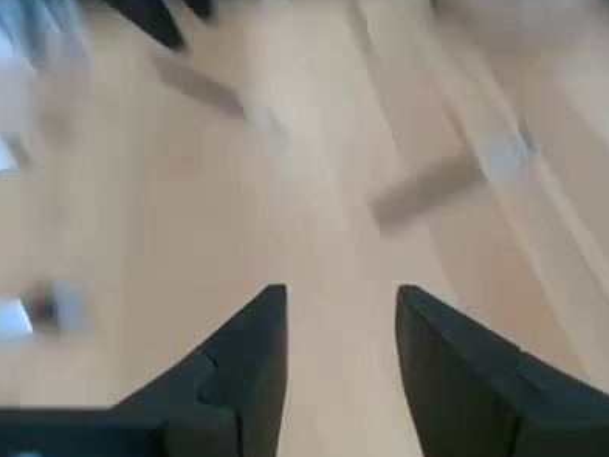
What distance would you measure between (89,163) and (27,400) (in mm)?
177

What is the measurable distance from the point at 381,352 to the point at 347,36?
303 mm

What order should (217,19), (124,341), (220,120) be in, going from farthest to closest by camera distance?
(217,19) > (220,120) > (124,341)

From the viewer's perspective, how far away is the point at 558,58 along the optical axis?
16.32 inches

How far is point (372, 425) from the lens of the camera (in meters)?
0.235

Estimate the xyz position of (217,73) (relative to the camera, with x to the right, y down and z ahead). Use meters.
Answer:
(-0.074, -0.132, 0.424)

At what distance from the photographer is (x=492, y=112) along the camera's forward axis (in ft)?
1.233

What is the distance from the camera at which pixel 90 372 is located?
256 millimetres

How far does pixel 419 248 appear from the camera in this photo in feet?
0.988

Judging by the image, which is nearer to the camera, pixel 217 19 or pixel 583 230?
pixel 583 230

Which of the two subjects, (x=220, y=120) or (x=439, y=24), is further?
(x=439, y=24)

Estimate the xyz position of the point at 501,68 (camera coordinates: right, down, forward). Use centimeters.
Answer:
(15.8, -12.9, 40.8)

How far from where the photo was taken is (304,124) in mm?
376

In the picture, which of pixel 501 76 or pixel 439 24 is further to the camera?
pixel 439 24

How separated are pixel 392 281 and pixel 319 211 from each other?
68 mm

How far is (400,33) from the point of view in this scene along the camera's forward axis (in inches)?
17.64

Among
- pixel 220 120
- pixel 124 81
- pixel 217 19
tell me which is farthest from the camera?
pixel 217 19

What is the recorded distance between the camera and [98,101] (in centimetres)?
40.9

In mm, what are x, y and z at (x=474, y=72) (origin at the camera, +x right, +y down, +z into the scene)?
(137, -126, 408)

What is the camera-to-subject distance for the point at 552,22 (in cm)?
42.5

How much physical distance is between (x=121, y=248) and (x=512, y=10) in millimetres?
362

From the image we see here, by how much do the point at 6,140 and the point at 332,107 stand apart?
0.837 ft

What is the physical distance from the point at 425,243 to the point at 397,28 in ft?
0.796
